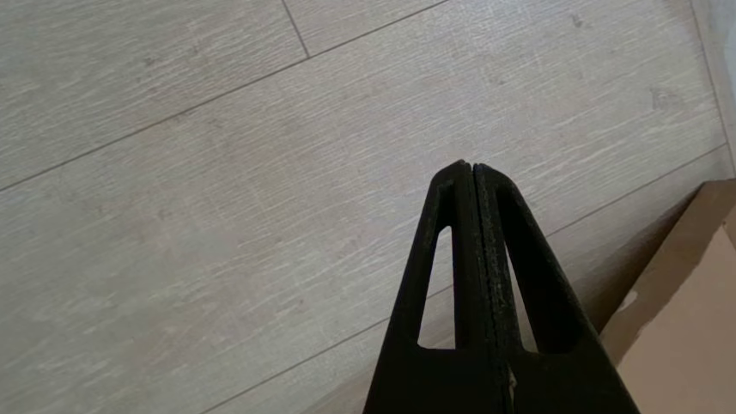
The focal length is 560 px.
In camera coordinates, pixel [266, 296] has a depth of 0.42 meters.
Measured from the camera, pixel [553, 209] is 0.44 meters away.
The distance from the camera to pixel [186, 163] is 0.40 meters.
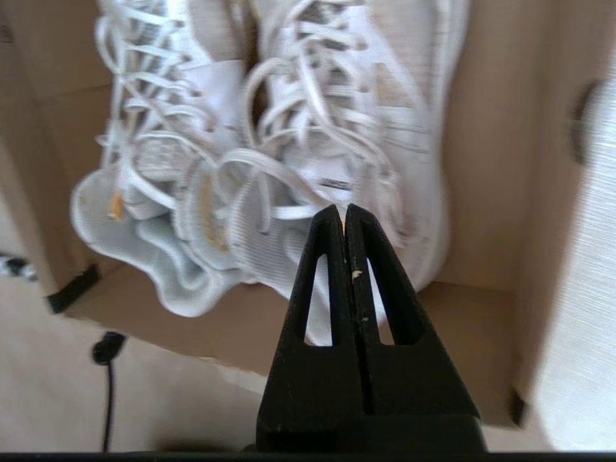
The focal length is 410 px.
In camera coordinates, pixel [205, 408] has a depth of 0.54 meters.
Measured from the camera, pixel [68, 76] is 0.27 meters away.
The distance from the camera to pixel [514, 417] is 0.19 meters.
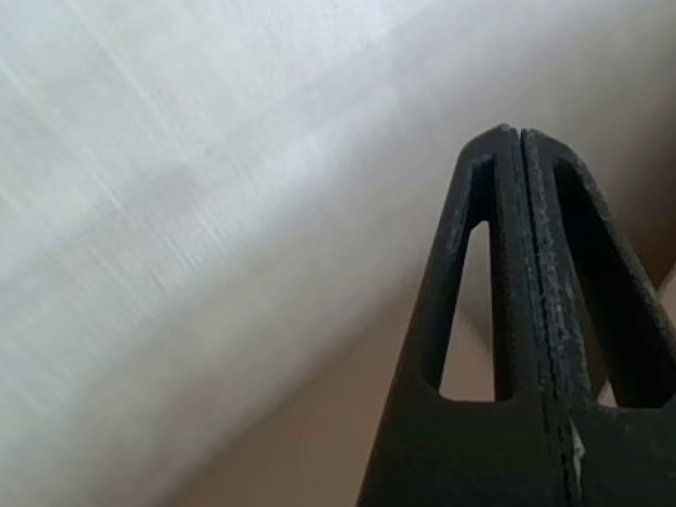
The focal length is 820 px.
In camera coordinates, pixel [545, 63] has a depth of 0.29 meters.
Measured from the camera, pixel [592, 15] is 0.28 meters away.
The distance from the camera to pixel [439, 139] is 0.29 meters.
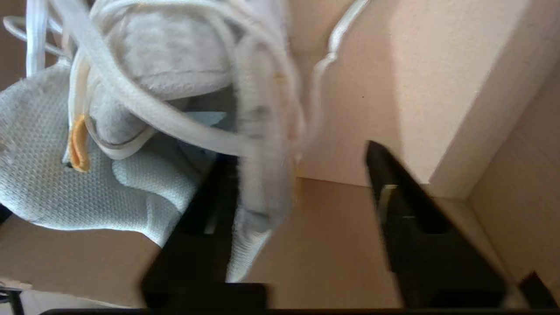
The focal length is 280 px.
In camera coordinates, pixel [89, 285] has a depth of 0.14 meters.
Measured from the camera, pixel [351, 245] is 0.18 meters away.
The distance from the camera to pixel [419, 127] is 0.18 meters.
